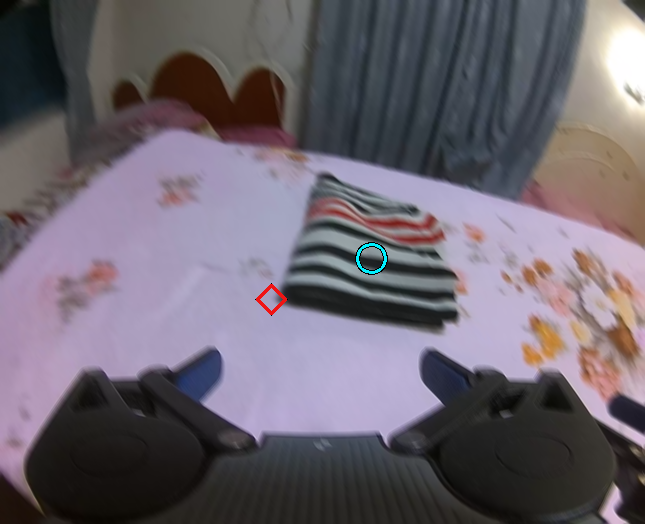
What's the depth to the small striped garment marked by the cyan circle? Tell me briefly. Roughly 39.2 cm from the viewpoint.
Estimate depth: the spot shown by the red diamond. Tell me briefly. Maybe 34.2 cm.
